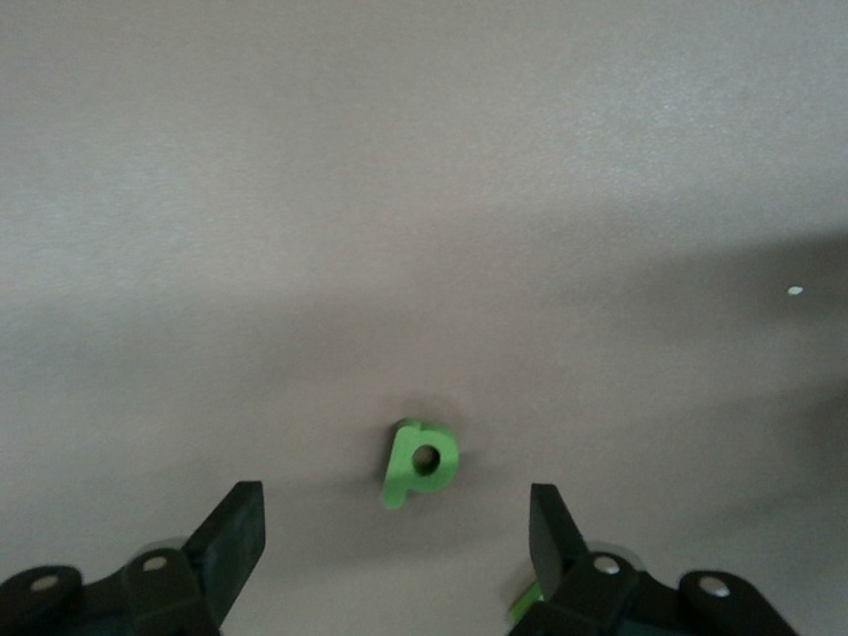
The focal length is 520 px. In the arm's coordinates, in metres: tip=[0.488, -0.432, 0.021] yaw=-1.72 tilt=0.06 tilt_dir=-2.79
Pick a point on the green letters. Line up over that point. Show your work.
Green letters: pixel (420, 461)
Where the gripper would land: (398, 487)
Offset right in the picture ≈ 0.009 m
Offset up in the picture ≈ 0.007 m
Picture right, in the arm's axes = (cos(yaw), sin(yaw)) = (cos(-1.72), sin(-1.72)) = (-0.149, -0.989)
Picture up, in the arm's axes = (-sin(yaw), cos(yaw)) = (0.989, -0.149)
Move = offset right × picture right + offset up × picture up = 0.009 × (-0.149, -0.989) + 0.007 × (0.989, -0.149) = (0.006, -0.010) m
Target = tip + move = (0.488, -0.432) + (0.006, -0.010) = (0.494, -0.442) m
Length of the move = √(0.006² + (-0.010)²) = 0.012 m
Lined up before moving (within 0.02 m)? 0.012 < 0.02, so yes
